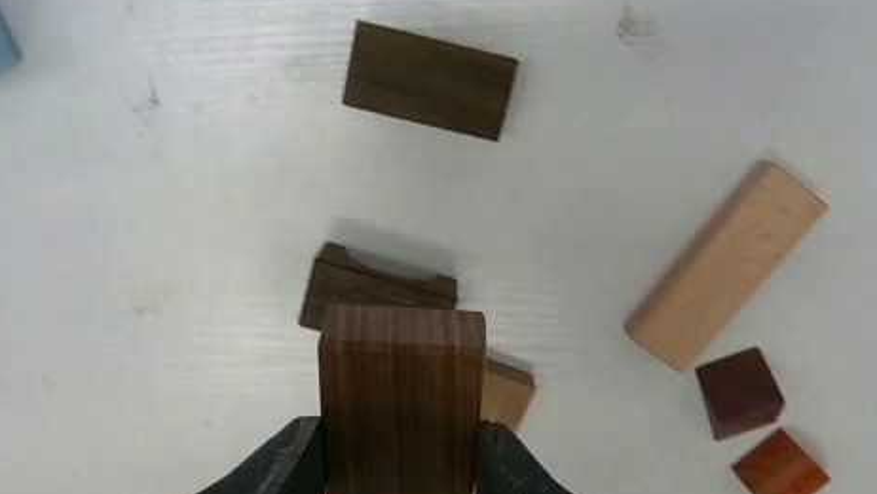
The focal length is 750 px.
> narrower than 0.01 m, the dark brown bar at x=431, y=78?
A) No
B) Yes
A
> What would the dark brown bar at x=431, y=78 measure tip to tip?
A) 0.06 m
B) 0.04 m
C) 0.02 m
A
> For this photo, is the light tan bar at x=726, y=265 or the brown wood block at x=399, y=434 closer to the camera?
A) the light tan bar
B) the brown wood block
B
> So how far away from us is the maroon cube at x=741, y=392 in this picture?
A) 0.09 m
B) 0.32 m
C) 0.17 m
B
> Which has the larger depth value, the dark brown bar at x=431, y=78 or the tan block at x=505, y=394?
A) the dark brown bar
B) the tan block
B
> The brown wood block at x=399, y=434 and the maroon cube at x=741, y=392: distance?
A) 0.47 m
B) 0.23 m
B
